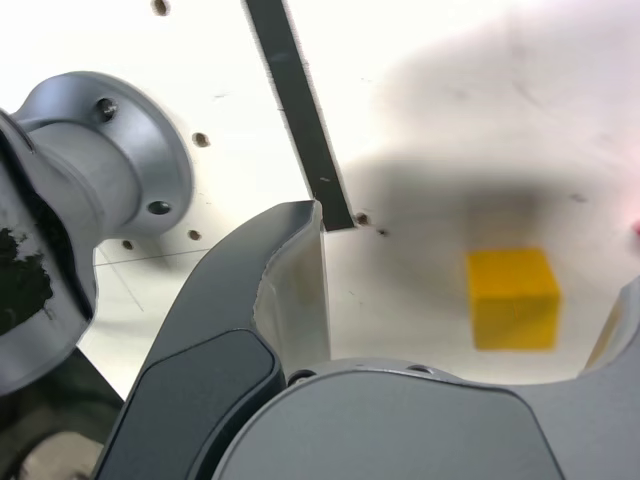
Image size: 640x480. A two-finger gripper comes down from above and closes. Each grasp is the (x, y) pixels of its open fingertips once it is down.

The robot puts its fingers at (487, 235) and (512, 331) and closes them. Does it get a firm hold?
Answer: Yes

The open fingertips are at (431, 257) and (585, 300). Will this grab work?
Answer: Yes

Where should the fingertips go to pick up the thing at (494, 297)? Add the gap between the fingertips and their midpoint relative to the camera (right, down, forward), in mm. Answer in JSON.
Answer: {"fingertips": [[446, 289], [565, 285]], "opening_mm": 64, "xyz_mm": [108, 27, 224]}

